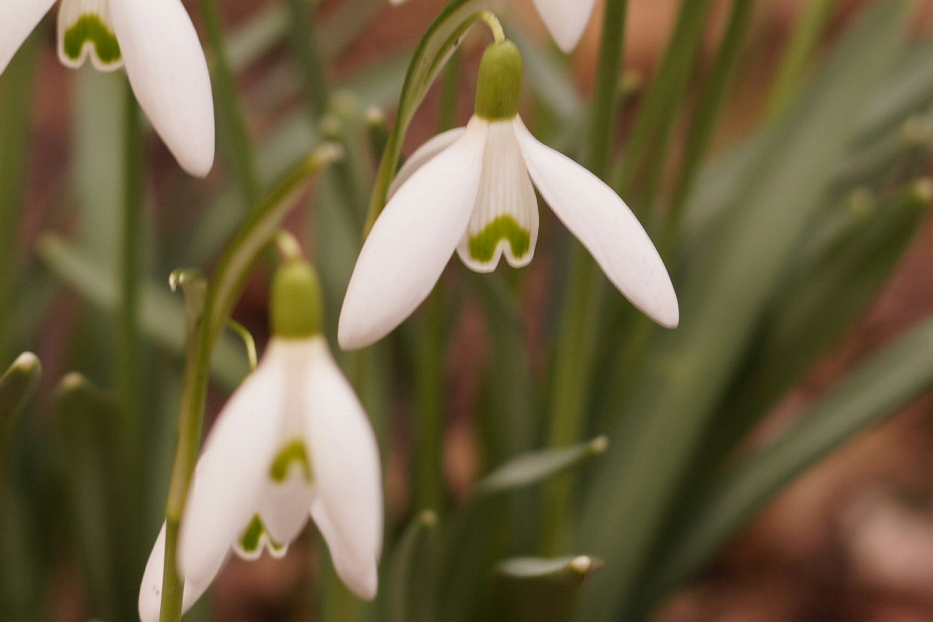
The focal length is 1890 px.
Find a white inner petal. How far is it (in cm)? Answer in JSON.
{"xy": [501, 206], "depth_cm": 13.8}
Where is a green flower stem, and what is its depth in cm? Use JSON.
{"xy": [599, 159], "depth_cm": 16.9}
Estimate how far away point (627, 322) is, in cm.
20.7
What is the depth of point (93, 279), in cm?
21.0
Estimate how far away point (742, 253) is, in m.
0.220
